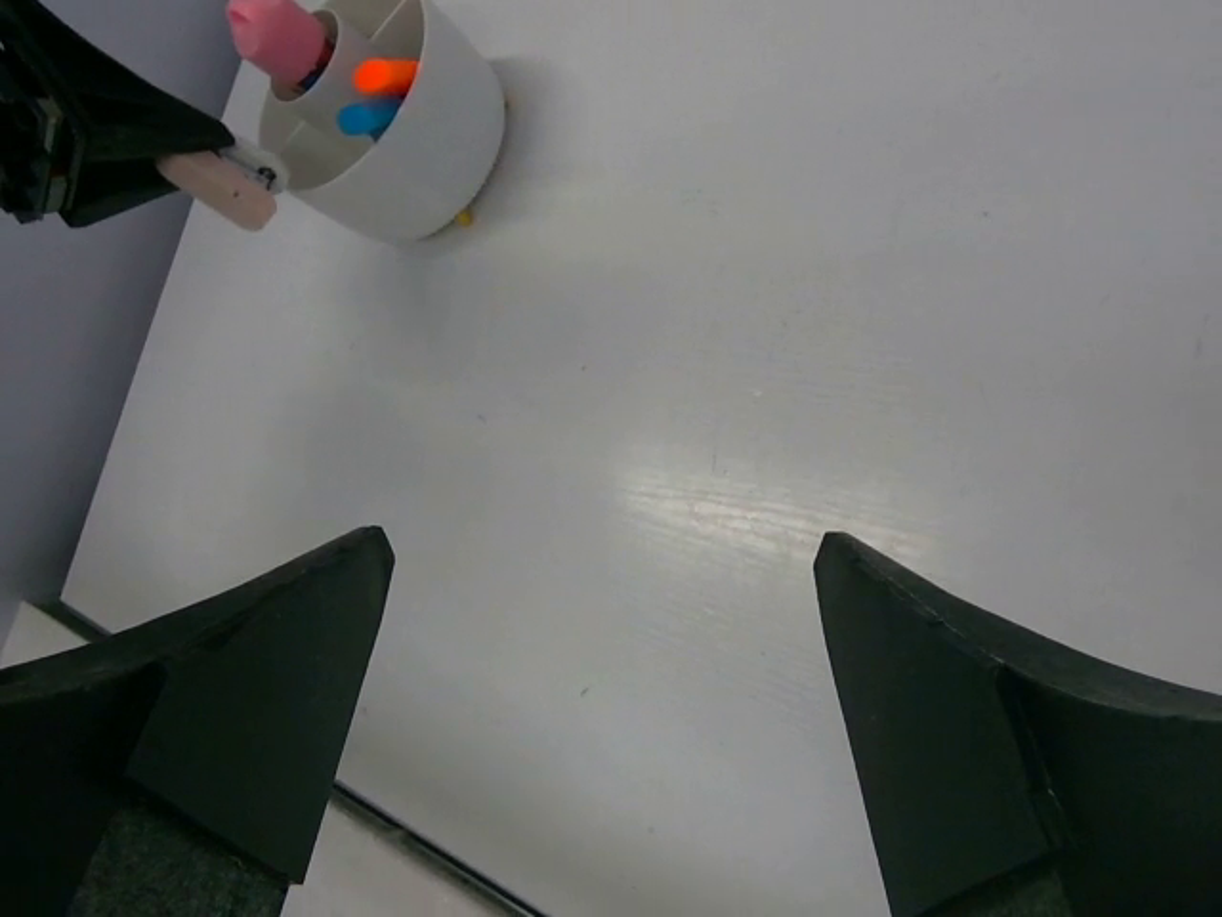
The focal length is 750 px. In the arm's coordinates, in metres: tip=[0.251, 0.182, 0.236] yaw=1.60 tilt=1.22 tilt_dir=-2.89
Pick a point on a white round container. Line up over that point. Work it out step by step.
White round container: at (396, 190)
Going straight down, the gripper lands at: (871, 620)
Offset right in the image ~ -0.240 m
Offset up in the image ~ 0.255 m
Image right, in the arm's axes = (cos(yaw), sin(yaw)) = (cos(1.60), sin(1.60)) = (-0.029, 1.000)
Image up, in the arm's axes = (-sin(yaw), cos(yaw)) = (-1.000, -0.029)
Move = offset right * image right + offset up * image up = -0.240 * (-0.029, 1.000) + 0.255 * (-1.000, -0.029) = (-0.248, -0.247) m
Target = tip + move = (0.251, 0.182) + (-0.248, -0.247) = (0.003, -0.065) m
Length of the move = sqrt((-0.248)**2 + (-0.247)**2) = 0.350 m
Lined up to begin with (within 0.02 m)? 0.350 >= 0.02, so no
